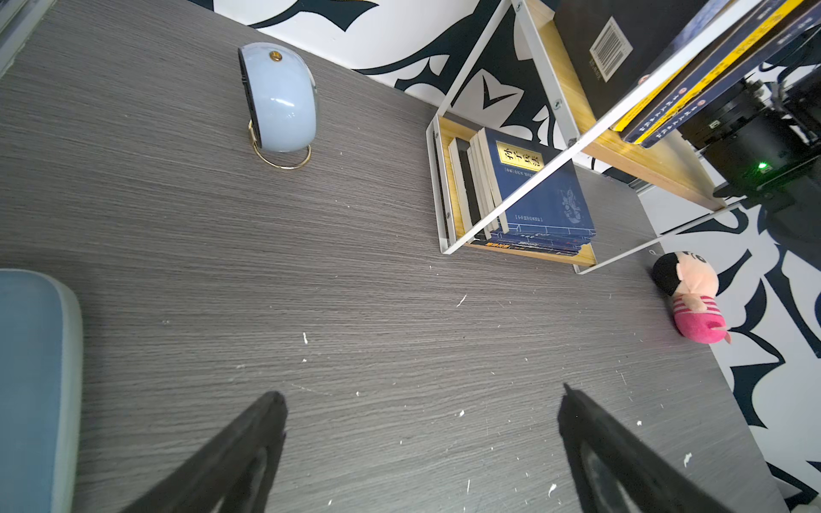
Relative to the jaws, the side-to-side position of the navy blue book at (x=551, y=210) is 17.6 cm right.
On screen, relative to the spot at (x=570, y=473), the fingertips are higher.
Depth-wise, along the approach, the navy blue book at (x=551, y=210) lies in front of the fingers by 29.4 cm.
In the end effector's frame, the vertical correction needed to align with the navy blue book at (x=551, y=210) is 4.4 cm down.
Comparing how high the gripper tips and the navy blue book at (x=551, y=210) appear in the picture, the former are lower.
